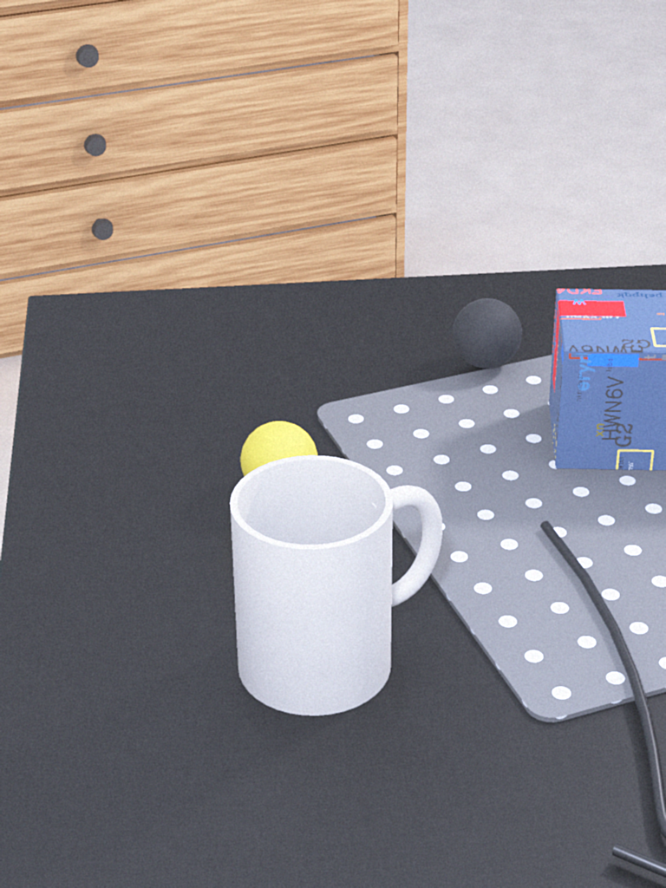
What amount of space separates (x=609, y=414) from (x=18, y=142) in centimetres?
134.7

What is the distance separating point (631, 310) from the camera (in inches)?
40.46

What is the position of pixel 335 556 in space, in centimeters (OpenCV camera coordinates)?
(0.1, 5.0, 81.7)

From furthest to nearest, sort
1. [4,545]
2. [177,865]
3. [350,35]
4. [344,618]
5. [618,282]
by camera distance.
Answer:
[350,35] → [618,282] → [4,545] → [344,618] → [177,865]

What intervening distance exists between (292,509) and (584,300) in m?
0.249

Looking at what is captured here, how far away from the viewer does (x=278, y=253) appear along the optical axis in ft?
7.893

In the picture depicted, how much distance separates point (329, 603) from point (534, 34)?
2638mm

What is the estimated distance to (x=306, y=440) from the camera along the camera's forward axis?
1.001m

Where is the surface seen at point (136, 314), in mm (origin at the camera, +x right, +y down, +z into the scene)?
(-129, -85, 1195)

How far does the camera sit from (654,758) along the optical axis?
82.8 cm

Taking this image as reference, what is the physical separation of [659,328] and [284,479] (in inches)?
10.16

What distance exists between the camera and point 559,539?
3.178 ft

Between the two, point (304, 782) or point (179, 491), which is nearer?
point (304, 782)

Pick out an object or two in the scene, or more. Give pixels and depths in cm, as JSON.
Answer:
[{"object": "ball", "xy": [486, 333], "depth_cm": 110.0}]

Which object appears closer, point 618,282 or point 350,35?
point 618,282

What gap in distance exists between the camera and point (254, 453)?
3.263 ft

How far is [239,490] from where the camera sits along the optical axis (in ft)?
2.794

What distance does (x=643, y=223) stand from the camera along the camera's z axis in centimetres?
266.8
